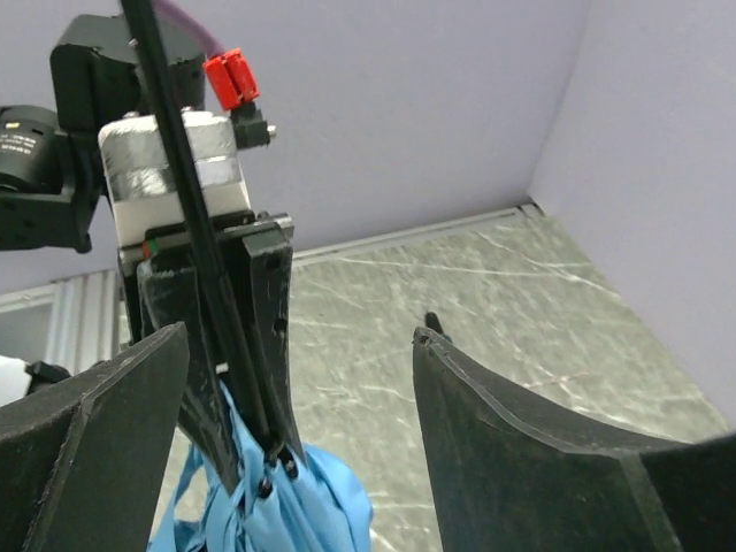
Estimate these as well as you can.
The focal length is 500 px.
In the camera image, which one lacks the other on its right side: the black shaft at column 174, row 138 or the umbrella at column 296, row 508? the umbrella
If the umbrella at column 296, row 508 is dragged toward the black shaft at column 174, row 138, which side of the umbrella at column 296, row 508 leads, left or right? left
